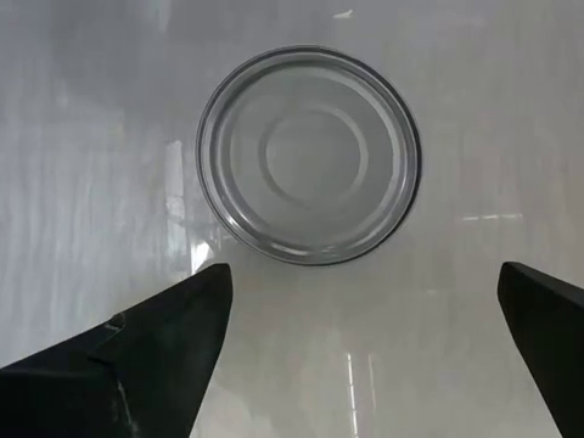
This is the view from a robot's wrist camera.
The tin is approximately 0.107 m in width.
